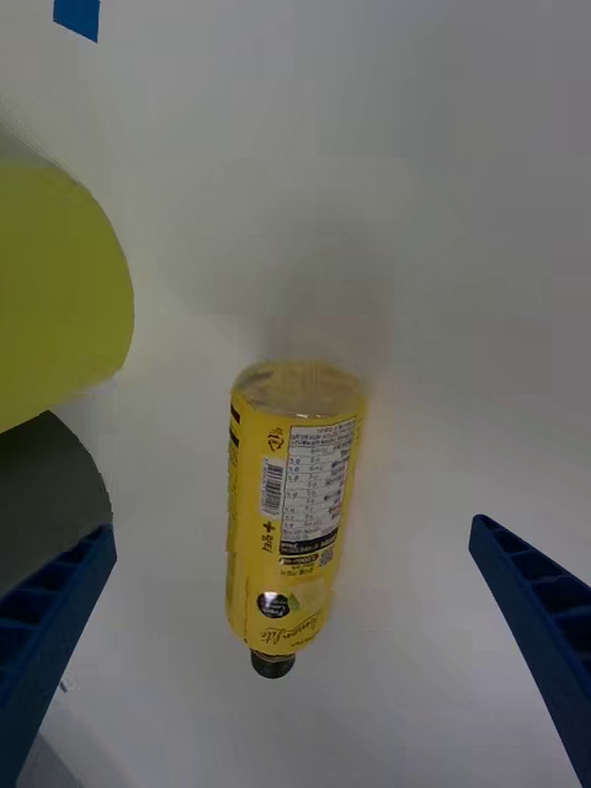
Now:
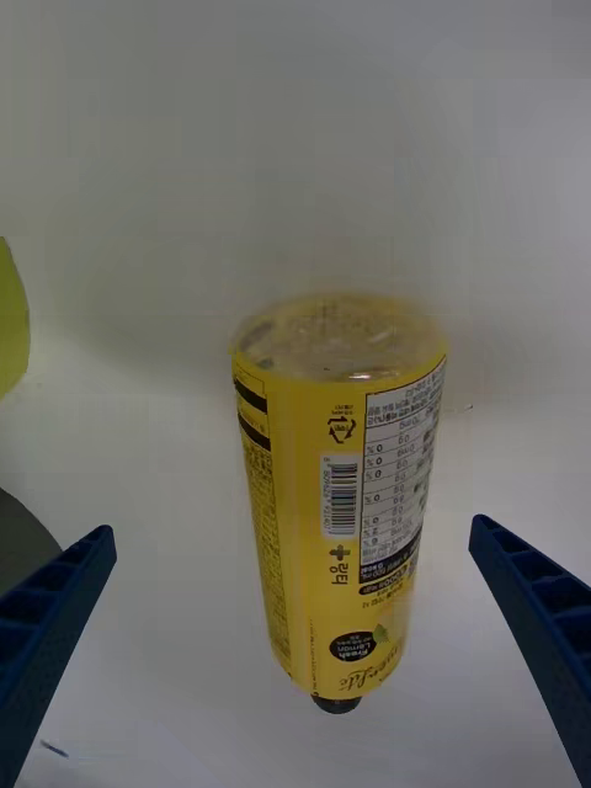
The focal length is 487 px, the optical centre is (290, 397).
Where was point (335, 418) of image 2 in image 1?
[272, 434]
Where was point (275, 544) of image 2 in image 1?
[234, 513]
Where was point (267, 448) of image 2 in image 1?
[237, 446]
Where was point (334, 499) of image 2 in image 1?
[267, 487]
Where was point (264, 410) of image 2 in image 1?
[238, 421]
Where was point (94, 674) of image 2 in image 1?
[106, 617]
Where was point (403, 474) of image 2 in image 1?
[314, 484]
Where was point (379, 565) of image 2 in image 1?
[294, 545]
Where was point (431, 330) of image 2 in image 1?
[374, 401]
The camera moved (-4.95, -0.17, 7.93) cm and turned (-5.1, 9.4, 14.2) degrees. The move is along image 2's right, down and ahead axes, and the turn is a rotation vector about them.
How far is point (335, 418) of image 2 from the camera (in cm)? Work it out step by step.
In image 1: (272, 434)
Lens distortion: small
Without the rotation = (272, 434) rotated by (5.1, -9.4, -14.2) degrees = (196, 405)
Parallax in x = 196 - 335 = -139 px
Pixels from centre = 196 - 290 = -94 px
Depth = (focal length * move right - pixels from centre * move ahead) / parallax = (487 * (-4.95) - (-94) * 7.93) / (-139) = (-2410.65 - (-745.42)) / (-139) = -1665.23 / (-139) = 12.0 cm
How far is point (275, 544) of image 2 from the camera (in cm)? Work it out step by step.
In image 1: (234, 513)
Lens distortion: small
Without the rotation = (234, 513) rotated by (5.1, -9.4, -14.2) degrees = (179, 491)
Parallax in x = 179 - 275 = -96 px
Pixels from centre = 179 - 290 = -111 px
Depth = (focal length * move right - pixels from centre * move ahead) / parallax = (487 * (-4.95) - (-111) * 7.93) / (-96) = (-2410.65 - (-880.23)) / (-96) = -1530.42 / (-96) = 15.9 cm
